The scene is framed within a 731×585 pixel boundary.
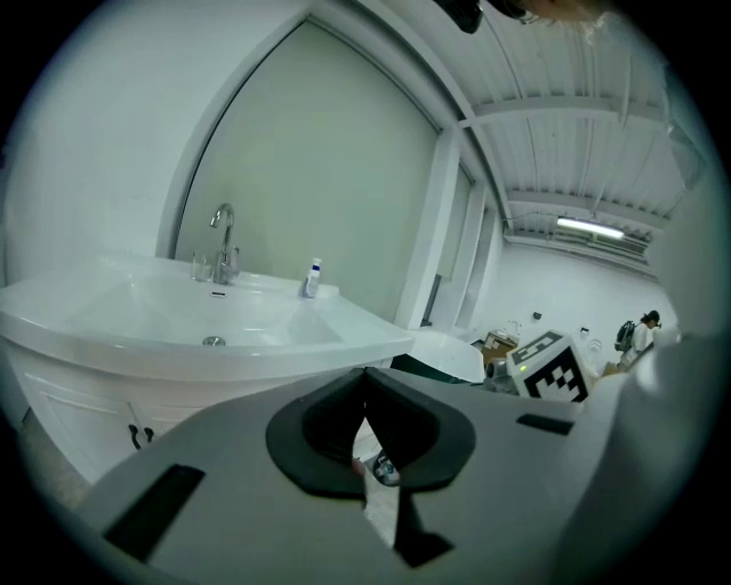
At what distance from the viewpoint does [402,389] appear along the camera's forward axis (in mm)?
78

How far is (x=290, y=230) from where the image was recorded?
0.77 m

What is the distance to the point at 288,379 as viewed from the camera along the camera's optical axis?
0.29 m

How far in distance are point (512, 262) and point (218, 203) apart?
13.762 ft

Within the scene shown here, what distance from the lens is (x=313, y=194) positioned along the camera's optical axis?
790 mm

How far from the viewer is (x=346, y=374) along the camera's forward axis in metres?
0.10

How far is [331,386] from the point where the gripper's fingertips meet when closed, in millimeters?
36

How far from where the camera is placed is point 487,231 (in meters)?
2.32

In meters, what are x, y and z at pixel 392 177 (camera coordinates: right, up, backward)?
(0.207, 0.772, -1.061)

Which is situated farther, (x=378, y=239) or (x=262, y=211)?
(x=378, y=239)

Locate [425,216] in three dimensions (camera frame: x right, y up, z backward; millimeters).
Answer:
(527, 608, -1330)

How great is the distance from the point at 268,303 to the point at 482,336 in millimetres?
3758

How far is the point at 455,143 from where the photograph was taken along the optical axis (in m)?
1.21

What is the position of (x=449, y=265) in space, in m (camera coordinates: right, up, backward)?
(1.014, 0.273, -1.871)

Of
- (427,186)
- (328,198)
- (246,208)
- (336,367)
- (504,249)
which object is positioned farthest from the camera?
(504,249)

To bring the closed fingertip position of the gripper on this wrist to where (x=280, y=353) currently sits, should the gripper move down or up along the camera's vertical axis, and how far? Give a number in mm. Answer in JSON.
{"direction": "down", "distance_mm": 45}

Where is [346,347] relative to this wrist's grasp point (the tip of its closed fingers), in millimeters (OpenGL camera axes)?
(-38, -61, -212)

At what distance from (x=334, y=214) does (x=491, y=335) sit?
2.49 meters

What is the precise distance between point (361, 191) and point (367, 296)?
2.227ft

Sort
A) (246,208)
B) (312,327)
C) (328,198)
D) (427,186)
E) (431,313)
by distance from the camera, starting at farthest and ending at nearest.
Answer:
1. (431,313)
2. (427,186)
3. (328,198)
4. (246,208)
5. (312,327)

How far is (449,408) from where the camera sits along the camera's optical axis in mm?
61

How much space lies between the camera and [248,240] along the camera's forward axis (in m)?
0.67

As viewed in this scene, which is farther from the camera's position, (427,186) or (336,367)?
(427,186)

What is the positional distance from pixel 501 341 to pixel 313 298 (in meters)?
2.50

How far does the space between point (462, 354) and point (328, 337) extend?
133.8cm

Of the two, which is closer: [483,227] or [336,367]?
[336,367]

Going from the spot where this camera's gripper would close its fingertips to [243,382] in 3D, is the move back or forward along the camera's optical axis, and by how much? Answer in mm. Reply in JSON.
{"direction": "forward", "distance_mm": 129}
